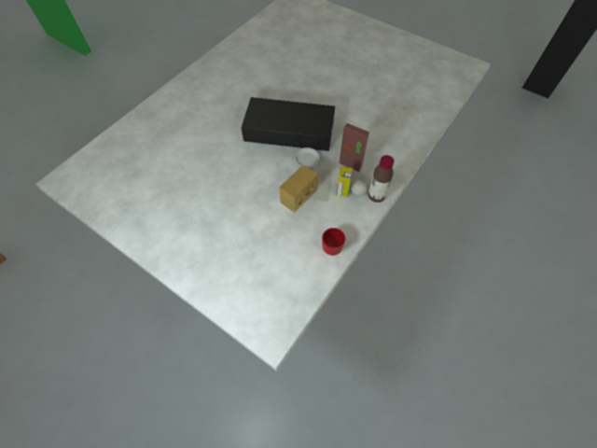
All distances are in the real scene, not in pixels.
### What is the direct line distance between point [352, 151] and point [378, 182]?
115 millimeters

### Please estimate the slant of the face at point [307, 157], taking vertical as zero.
88°

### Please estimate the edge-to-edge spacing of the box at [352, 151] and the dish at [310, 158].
50 millimeters

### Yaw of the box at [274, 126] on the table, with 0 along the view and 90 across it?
80°

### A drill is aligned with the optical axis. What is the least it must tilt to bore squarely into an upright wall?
59°

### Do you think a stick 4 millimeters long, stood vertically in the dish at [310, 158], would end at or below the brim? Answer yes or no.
yes

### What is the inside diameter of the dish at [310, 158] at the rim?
60 millimeters

